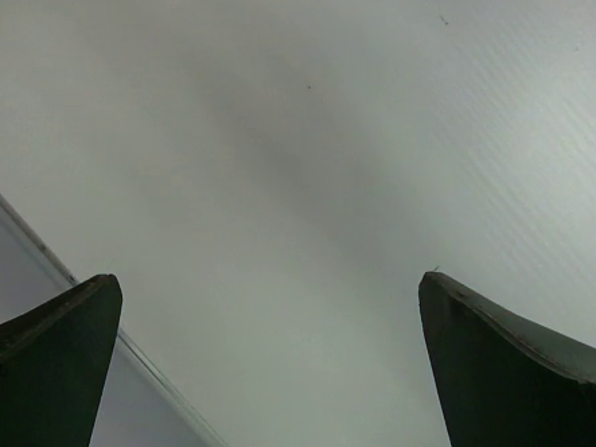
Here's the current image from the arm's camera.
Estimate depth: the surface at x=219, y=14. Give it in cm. 32.7 centimeters
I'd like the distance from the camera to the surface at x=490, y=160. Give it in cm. 30.9 centimeters
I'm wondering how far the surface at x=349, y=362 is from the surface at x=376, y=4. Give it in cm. 24.4 centimeters
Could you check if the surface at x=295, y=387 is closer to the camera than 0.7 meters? yes
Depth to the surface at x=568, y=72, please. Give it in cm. 28.1 centimeters
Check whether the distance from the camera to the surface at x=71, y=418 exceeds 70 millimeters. yes
